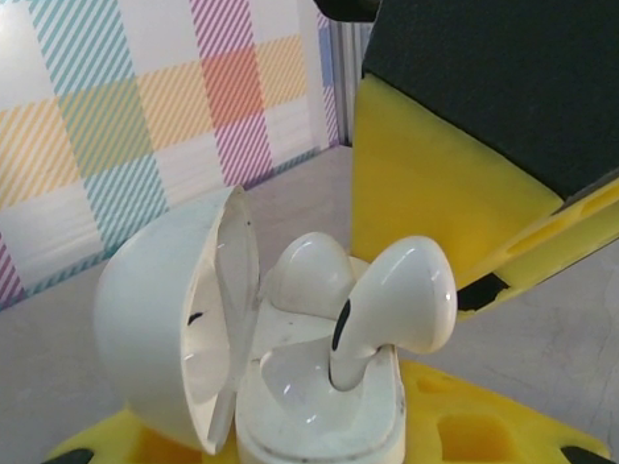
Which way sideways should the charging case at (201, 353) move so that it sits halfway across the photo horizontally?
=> right
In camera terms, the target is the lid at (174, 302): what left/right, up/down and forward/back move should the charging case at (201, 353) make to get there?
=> left 0.1 cm; up 0.8 cm; back 0.7 cm
